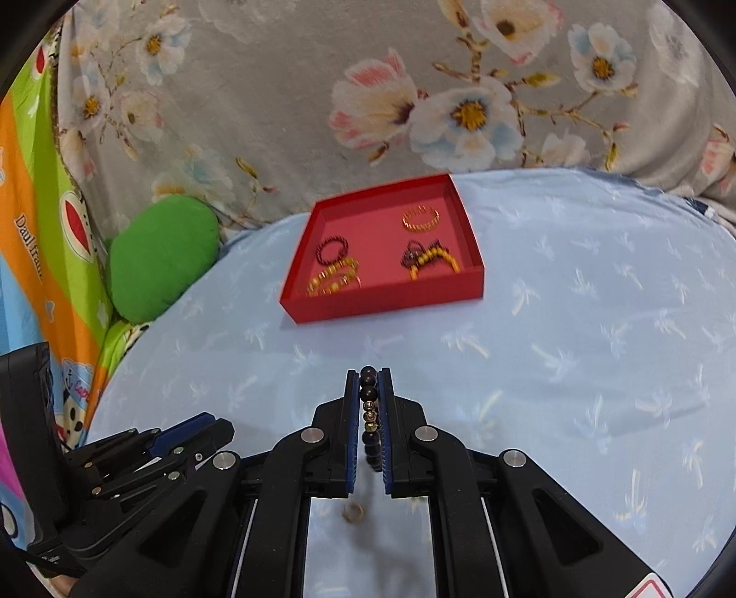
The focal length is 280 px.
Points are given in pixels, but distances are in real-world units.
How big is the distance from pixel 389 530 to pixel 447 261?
1.021 feet

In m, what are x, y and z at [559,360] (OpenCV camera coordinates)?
(0.179, 0.049, 0.224)

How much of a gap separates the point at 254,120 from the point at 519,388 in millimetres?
615

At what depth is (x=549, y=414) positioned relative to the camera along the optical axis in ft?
0.633

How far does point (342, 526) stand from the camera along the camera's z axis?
178mm

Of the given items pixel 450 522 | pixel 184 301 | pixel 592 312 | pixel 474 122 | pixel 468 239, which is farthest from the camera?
pixel 184 301

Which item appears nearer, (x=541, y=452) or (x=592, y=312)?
(x=541, y=452)

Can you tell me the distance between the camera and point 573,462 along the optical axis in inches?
6.15

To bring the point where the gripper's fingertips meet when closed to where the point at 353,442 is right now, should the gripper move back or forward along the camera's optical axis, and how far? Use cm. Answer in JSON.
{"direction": "back", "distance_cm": 5.2}

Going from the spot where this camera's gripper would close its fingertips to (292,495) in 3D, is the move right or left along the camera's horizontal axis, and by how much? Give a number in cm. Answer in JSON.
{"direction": "left", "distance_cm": 1.9}

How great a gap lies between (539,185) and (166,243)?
785 millimetres

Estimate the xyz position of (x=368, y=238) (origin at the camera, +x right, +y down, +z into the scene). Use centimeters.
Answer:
(-0.3, -11.3, 44.5)

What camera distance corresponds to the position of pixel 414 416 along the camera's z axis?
9.0 cm

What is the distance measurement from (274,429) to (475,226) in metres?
0.384

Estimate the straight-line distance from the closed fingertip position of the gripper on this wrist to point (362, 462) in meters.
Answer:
0.126

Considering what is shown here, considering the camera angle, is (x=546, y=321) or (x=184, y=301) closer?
(x=546, y=321)

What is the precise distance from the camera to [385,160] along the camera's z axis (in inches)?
20.56

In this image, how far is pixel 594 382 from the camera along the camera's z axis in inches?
7.67

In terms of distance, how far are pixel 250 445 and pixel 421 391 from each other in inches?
7.13

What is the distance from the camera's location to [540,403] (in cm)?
20.3

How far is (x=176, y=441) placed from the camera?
0.142 meters

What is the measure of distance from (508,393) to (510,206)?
1.025 feet

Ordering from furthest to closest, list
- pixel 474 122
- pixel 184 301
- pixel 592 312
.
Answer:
pixel 184 301, pixel 474 122, pixel 592 312

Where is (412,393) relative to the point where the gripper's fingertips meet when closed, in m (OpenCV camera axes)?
(0.038, 0.040, 0.122)

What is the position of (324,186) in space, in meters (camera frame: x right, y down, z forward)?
(-0.100, -0.271, 0.584)

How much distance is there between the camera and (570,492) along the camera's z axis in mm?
140

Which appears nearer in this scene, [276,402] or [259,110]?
[276,402]
